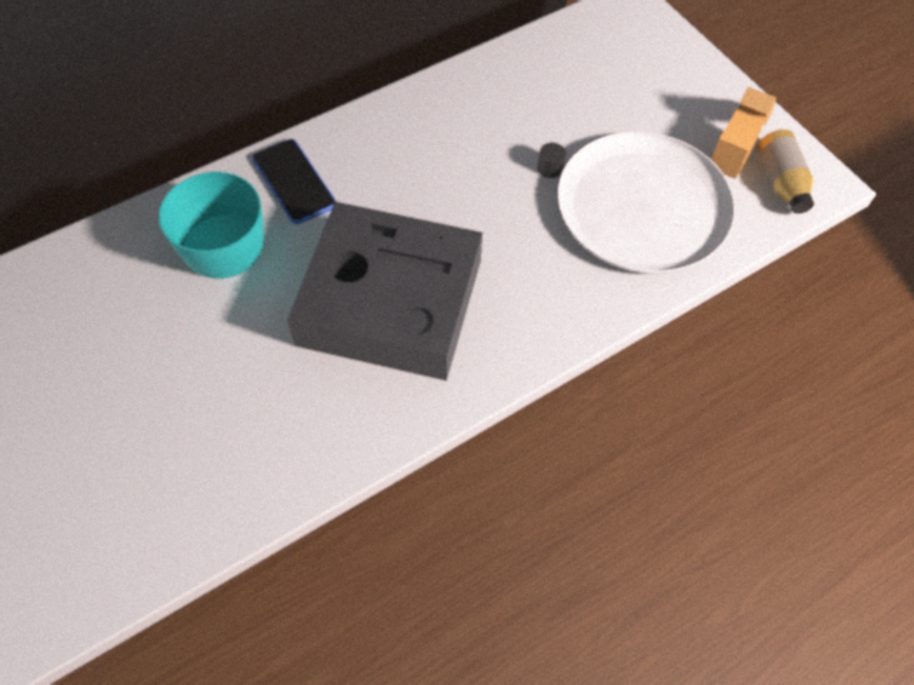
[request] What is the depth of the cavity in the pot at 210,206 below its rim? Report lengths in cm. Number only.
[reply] 7.3
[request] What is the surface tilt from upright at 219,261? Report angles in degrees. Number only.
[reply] 8
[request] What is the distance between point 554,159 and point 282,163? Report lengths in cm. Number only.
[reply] 38.0
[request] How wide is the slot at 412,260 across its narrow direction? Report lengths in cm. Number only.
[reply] 1.7
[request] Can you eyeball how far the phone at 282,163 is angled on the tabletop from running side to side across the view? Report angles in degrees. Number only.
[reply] 59
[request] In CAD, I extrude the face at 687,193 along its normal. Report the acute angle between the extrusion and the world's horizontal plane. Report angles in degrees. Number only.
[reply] 90
